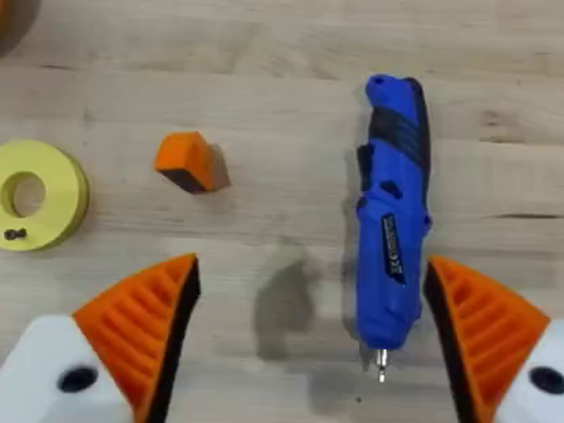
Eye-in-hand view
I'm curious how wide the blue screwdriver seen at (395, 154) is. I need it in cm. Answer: ~5.1 centimetres
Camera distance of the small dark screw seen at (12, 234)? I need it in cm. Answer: ~38.2 centimetres
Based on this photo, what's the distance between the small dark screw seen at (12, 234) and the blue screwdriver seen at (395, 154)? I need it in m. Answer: ~0.295 metres
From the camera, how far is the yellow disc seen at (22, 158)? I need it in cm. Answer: ~39.3 centimetres
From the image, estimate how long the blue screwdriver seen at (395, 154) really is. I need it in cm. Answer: ~19.8 centimetres
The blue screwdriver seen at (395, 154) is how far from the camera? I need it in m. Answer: ~0.362 metres
